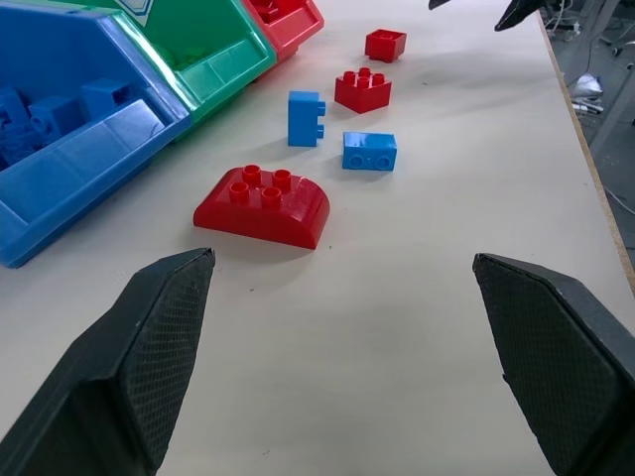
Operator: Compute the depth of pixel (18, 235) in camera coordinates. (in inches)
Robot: The camera is 5.5 inches from pixel (18, 235).
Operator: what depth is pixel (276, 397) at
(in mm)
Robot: Roughly 124 millimetres from the viewpoint.
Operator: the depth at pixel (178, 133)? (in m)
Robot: It's about 0.208 metres away.
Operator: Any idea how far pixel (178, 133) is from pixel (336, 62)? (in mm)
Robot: Looks like 220 millimetres.
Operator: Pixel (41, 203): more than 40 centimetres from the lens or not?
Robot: No
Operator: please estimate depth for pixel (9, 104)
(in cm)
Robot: I'd estimate 21.5 centimetres.
